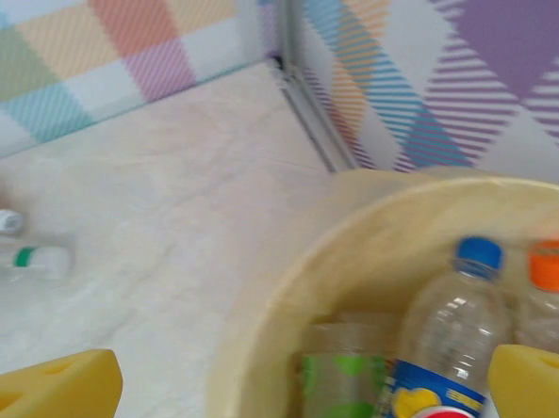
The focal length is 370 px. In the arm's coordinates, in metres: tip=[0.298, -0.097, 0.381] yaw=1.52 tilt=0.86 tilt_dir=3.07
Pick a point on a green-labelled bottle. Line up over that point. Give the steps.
Green-labelled bottle: pixel (341, 386)
Where the gripper would land: (297, 379)
Error right in the image ~ 0.031 m
Error up in the image ~ -0.005 m
Image right, in the arm's axes = (cos(yaw), sin(yaw)) = (cos(1.52), sin(1.52)) = (0.051, 0.999)
Image up, in the arm's axes = (-sin(yaw), cos(yaw)) = (-0.999, 0.051)
Move = error right * image right + error up * image up = 0.031 * (0.051, 0.999) + (-0.005) * (-0.999, 0.051) = (0.007, 0.031) m
Goal = tip + move = (0.298, -0.097) + (0.007, 0.031) = (0.305, -0.066) m
Distance to move = sqrt(0.007**2 + 0.031**2) = 0.032 m
Lined up before the move (within 0.02 m)? 0.032 >= 0.02, so no
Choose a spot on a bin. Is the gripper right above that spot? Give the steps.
Bin: pixel (273, 301)
Where the gripper would land: (297, 379)
Error right in the image ~ -0.012 m
Error up in the image ~ 0.030 m
Image right, in the arm's axes = (cos(yaw), sin(yaw)) = (cos(1.52), sin(1.52)) = (0.051, 0.999)
Image up, in the arm's axes = (-sin(yaw), cos(yaw)) = (-0.999, 0.051)
Move = error right * image right + error up * image up = -0.012 * (0.051, 0.999) + 0.030 * (-0.999, 0.051) = (-0.031, -0.010) m
Goal = tip + move = (0.298, -0.097) + (-0.031, -0.010) = (0.267, -0.107) m
Distance to move = sqrt((-0.031)**2 + (-0.010)**2) = 0.033 m
Lined up (within 0.02 m)? 0.033 >= 0.02, so no
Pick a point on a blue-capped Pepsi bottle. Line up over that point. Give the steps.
Blue-capped Pepsi bottle: pixel (452, 339)
Where the gripper would land: (297, 379)
Error right in the image ~ 0.095 m
Error up in the image ~ 0.021 m
Image right, in the arm's axes = (cos(yaw), sin(yaw)) = (cos(1.52), sin(1.52)) = (0.051, 0.999)
Image up, in the arm's axes = (-sin(yaw), cos(yaw)) = (-0.999, 0.051)
Move = error right * image right + error up * image up = 0.095 * (0.051, 0.999) + 0.021 * (-0.999, 0.051) = (-0.016, 0.096) m
Goal = tip + move = (0.298, -0.097) + (-0.016, 0.096) = (0.282, -0.001) m
Distance to move = sqrt((-0.016)**2 + 0.096**2) = 0.097 m
Lined up before the move (within 0.02 m)? 0.097 >= 0.02, so no
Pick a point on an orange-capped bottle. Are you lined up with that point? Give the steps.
Orange-capped bottle: pixel (556, 282)
Where the gripper would land: (297, 379)
Error right in the image ~ 0.149 m
Error up in the image ~ 0.049 m
Image right, in the arm's axes = (cos(yaw), sin(yaw)) = (cos(1.52), sin(1.52)) = (0.051, 0.999)
Image up, in the arm's axes = (-sin(yaw), cos(yaw)) = (-0.999, 0.051)
Move = error right * image right + error up * image up = 0.149 * (0.051, 0.999) + 0.049 * (-0.999, 0.051) = (-0.041, 0.151) m
Goal = tip + move = (0.298, -0.097) + (-0.041, 0.151) = (0.257, 0.054) m
Distance to move = sqrt((-0.041)**2 + 0.151**2) = 0.156 m
Lined up (within 0.02 m)? 0.156 >= 0.02, so no
